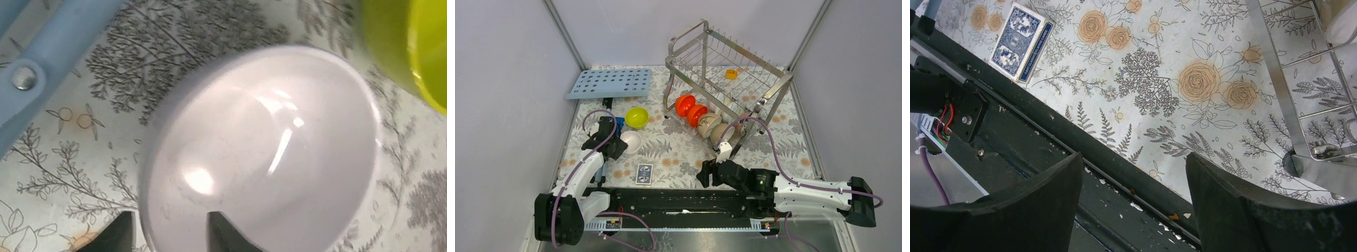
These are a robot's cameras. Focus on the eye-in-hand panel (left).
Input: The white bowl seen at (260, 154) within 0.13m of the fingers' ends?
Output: yes
